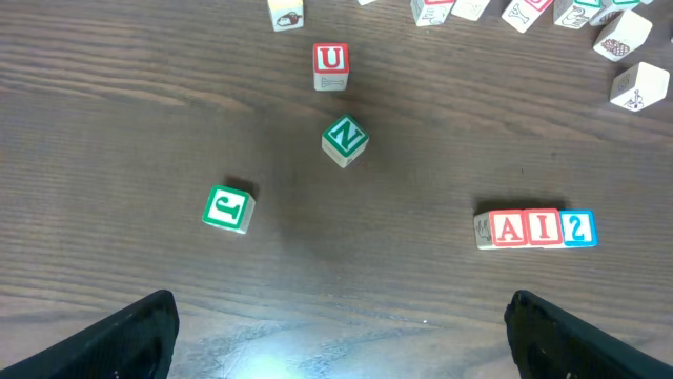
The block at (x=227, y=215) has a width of 34 mm.
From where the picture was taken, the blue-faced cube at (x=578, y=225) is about 281 mm away.
